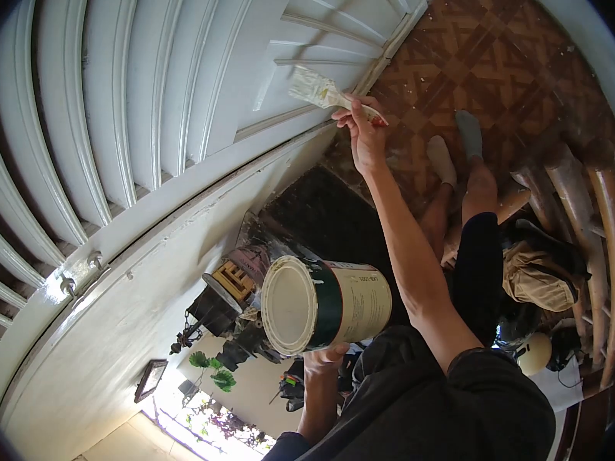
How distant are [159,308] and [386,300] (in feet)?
2.192

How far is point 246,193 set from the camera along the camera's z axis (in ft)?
2.126

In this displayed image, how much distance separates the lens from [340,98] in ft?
1.155

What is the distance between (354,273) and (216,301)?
62.8 centimetres

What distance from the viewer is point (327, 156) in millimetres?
1197

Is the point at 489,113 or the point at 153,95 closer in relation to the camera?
the point at 153,95

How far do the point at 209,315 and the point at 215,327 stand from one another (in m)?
0.057

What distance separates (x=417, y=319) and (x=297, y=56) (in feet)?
1.673

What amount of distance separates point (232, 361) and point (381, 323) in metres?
1.717

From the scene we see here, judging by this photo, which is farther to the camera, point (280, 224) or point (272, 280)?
point (280, 224)

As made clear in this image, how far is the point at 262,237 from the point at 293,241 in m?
0.128

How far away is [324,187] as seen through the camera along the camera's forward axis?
112.5 centimetres

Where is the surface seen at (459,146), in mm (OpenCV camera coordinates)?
(630, -344, 782)

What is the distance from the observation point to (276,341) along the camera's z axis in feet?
0.830

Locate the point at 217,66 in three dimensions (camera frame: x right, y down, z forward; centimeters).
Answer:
(-10.5, -19.2, 21.3)

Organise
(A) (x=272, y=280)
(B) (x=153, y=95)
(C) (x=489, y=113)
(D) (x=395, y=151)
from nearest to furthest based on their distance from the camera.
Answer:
(B) (x=153, y=95), (A) (x=272, y=280), (C) (x=489, y=113), (D) (x=395, y=151)

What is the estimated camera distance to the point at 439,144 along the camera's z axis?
82.8 cm

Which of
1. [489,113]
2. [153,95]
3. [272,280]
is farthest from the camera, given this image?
[489,113]

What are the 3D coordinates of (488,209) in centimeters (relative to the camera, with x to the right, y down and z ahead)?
(40.6, -4.7, 41.3)

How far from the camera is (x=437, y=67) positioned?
0.665 meters

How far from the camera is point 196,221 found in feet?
1.577

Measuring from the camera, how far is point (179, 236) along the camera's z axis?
45.2cm
